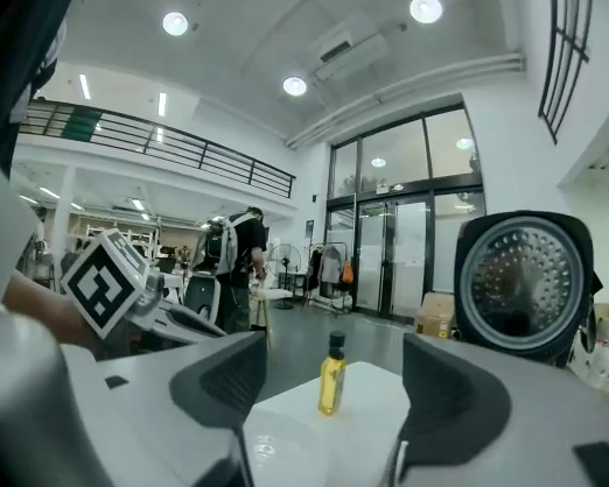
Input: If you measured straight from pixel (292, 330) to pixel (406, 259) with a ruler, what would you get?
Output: 2.41 m
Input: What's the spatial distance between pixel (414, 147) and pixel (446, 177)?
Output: 1.04 m
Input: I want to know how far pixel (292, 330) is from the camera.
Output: 2.64 m
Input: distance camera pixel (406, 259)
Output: 2.97 m
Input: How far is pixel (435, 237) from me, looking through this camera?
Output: 2.59 m
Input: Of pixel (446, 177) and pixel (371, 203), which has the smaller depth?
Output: Pixel (446, 177)
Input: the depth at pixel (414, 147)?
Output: 3.01 m
